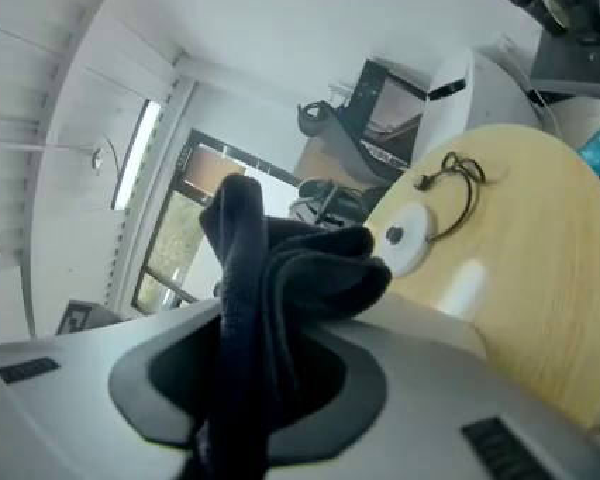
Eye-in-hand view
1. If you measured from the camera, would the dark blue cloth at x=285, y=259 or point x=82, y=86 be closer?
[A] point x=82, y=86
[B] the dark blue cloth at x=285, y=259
B
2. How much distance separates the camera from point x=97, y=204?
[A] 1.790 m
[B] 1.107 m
A
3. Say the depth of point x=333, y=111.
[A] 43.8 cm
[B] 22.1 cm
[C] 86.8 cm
C
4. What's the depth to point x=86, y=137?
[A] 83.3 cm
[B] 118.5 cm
B
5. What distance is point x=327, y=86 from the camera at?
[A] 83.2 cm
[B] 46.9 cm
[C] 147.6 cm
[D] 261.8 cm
C
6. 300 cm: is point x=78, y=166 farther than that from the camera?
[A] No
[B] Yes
A
